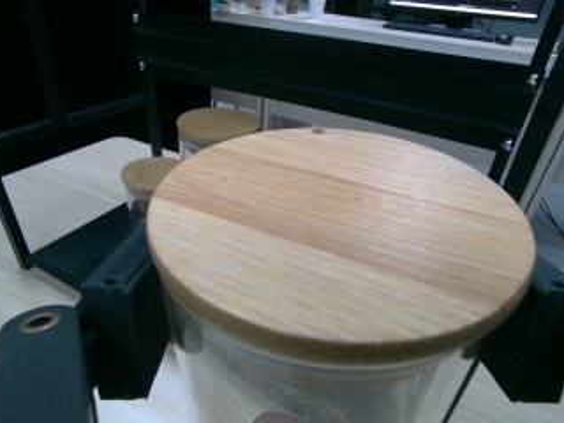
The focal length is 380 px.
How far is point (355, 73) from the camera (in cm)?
33.5
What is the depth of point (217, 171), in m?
0.081
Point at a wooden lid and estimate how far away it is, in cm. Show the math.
Position in the image: (342, 247)
Edges: (150, 246), (534, 246)
Span in pixels = 534 − 150 = 384 px
True span ≈ 6.4 cm
Depth = focal length × true span / span in pixels = 380 × 6.4 / 384 = 6.3 cm
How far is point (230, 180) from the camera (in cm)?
7.9
